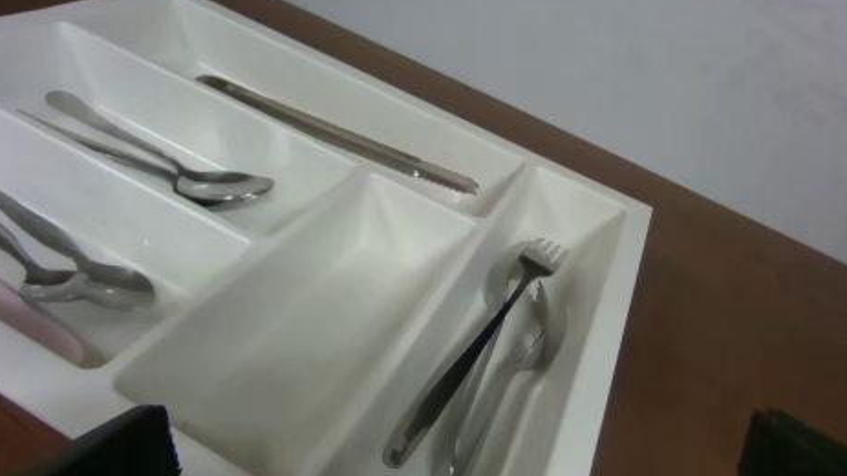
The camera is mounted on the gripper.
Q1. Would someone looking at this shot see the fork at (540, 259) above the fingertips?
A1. yes

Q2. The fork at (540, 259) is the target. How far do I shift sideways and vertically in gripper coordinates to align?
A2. right 5.6 cm, down 11.5 cm

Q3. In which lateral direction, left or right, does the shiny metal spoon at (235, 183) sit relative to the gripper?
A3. left

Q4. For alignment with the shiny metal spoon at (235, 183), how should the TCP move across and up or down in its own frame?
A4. left 13.5 cm, down 6.0 cm

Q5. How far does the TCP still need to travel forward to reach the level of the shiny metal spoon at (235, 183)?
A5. 26.7 cm

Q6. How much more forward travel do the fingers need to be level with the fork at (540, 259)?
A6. 27.4 cm

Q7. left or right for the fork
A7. right

